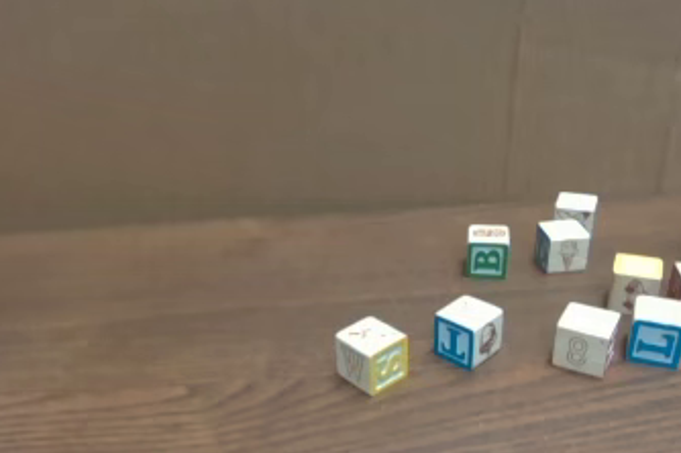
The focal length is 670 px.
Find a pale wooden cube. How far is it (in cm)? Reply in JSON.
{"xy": [586, 325], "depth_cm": 38.3}
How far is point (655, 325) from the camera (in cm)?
38.5
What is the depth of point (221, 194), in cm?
63.2
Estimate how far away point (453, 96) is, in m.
0.58
